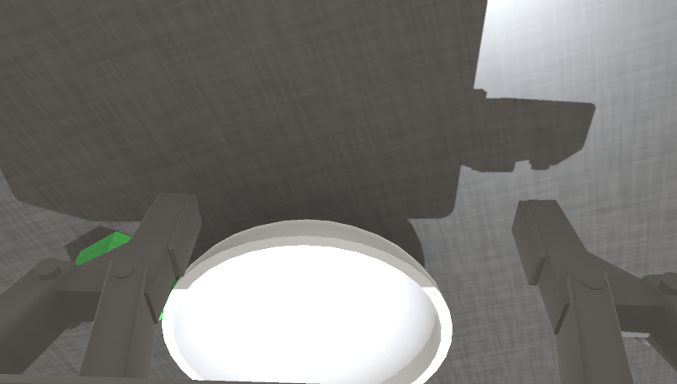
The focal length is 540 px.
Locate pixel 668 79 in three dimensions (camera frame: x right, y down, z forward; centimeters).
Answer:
(7.7, -2.6, 12.8)

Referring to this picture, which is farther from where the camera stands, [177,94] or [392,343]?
[392,343]

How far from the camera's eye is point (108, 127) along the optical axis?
0.445ft

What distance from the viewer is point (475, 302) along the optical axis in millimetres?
177

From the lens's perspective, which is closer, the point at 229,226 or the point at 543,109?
the point at 543,109

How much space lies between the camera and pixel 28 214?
0.153 metres

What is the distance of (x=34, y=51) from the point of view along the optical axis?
12.3 centimetres

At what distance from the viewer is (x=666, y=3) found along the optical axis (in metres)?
0.117

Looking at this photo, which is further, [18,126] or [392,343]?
[392,343]

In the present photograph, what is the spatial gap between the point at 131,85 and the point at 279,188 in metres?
0.045

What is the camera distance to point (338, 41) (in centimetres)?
12.2

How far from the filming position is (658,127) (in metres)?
0.136

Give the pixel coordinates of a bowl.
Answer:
[307, 309]

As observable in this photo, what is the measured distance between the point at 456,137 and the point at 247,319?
0.088 meters

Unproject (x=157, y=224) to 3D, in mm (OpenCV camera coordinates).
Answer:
(-40, 7, 119)

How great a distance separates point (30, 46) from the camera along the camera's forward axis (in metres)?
0.122

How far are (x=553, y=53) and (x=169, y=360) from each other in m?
0.160

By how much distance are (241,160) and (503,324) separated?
105mm
